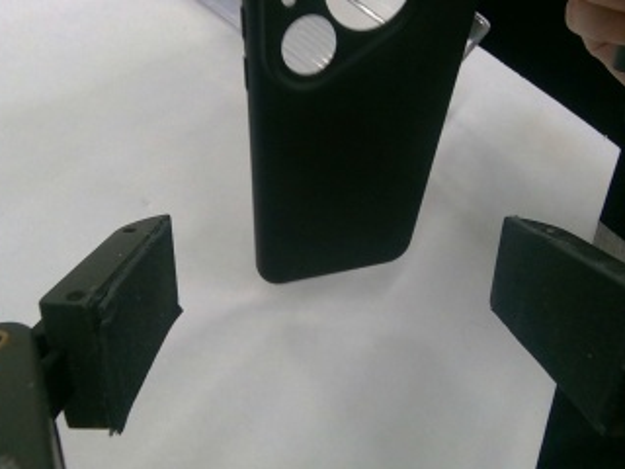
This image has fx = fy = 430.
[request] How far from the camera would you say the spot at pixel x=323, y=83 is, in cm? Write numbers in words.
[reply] fourteen centimetres
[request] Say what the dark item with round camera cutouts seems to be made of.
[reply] Matte plastic or silicone
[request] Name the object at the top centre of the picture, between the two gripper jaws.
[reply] A black phone case
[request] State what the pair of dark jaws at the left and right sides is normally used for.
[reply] They close together to grip and hold objects.
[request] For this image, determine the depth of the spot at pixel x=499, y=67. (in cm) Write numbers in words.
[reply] forty-five centimetres
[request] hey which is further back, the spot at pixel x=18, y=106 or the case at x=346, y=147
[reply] the spot at pixel x=18, y=106
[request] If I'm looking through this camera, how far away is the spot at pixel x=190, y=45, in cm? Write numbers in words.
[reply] thirty centimetres
